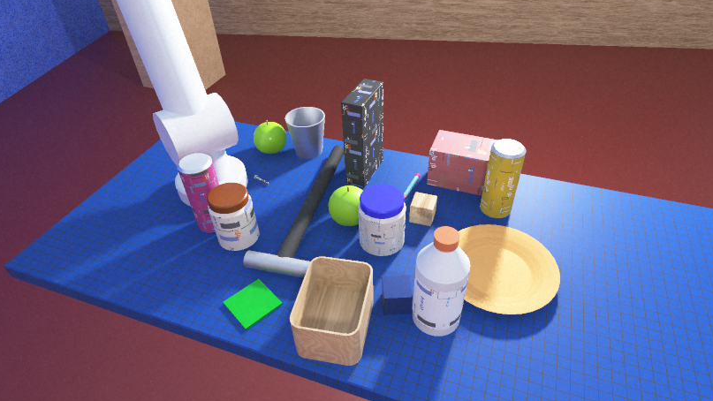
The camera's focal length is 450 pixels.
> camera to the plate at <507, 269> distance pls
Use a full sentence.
The distance between the lens and the plate at <507, 269> is 687 millimetres.
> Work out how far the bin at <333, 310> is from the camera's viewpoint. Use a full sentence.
Seen from the camera, the bin at <333, 310> lies at a depth of 644 millimetres.
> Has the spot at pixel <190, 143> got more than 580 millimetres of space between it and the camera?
Yes
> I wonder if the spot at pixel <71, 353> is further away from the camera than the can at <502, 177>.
Yes
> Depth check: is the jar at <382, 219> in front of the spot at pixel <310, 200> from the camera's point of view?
Yes
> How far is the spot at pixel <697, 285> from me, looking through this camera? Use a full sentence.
The camera sees the spot at pixel <697, 285> at a depth of 657 millimetres.
